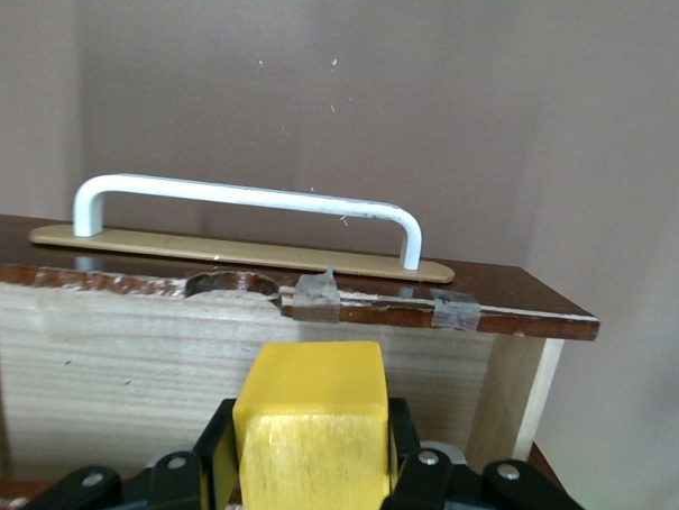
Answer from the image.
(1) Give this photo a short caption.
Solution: Gripper facing a worn wooden drawer
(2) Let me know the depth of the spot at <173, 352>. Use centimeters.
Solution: 25.7
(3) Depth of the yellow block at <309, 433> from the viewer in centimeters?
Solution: 12.8
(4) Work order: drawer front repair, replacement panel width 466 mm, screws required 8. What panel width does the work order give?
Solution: 466 mm
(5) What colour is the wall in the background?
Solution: The wall is a greyish brown.
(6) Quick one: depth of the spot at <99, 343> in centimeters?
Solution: 25.2
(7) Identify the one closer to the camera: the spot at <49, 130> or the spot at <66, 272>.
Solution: spot at <66, 272>
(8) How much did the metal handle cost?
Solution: Can't tell from the photo.
